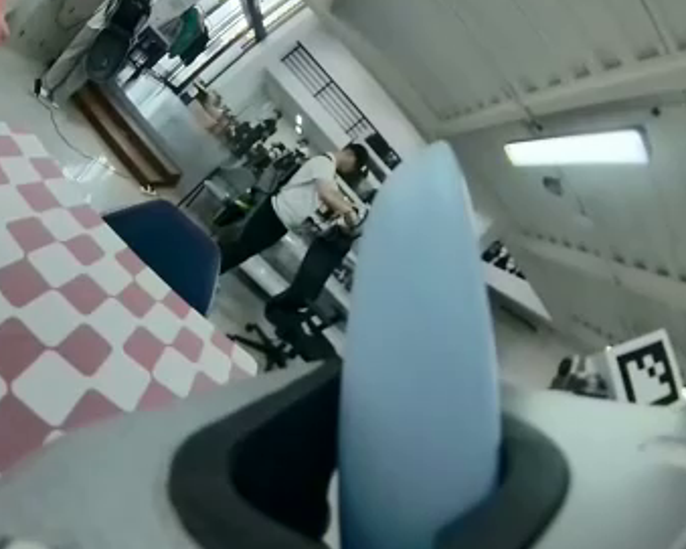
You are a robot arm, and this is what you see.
What's the straight distance from the point at (486, 191) over to the plate at pixel (419, 367)? Measure in cm.
Answer: 407 cm.
Find the depth of the plate at pixel (419, 367). Measure in cm.
Answer: 8 cm.
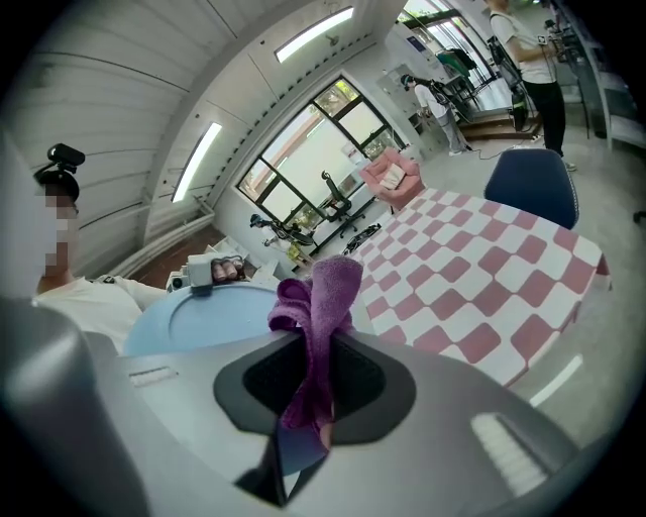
What's the straight distance from the point at (425, 290) over to the point at (217, 159)? Measure in cm.
Answer: 365 cm.
Find the depth of the cloth at pixel (318, 313). Measure in cm.
Answer: 10 cm.
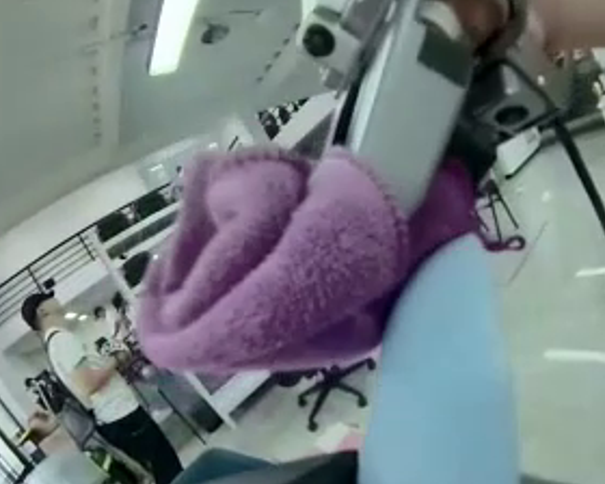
What's the straight distance from the point at (392, 33) over to the pale blue plate at pixel (439, 392)? Measure in cm.
Answer: 12 cm.
Find the depth of the point at (390, 137). Measure in cm.
Answer: 10 cm.
